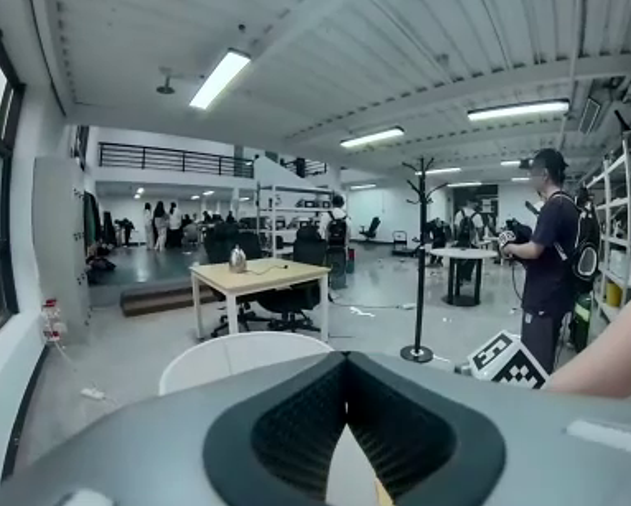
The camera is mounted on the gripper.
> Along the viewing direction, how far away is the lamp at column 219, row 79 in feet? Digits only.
6.3
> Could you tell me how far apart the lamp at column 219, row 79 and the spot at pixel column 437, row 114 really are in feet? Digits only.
10.1
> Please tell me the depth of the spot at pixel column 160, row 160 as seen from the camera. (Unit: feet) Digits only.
17.4
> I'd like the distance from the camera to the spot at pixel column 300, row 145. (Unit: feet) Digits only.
14.9
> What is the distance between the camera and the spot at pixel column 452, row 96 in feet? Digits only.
7.8
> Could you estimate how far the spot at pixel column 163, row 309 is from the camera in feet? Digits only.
10.5
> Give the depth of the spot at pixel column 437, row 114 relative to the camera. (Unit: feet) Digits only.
10.4
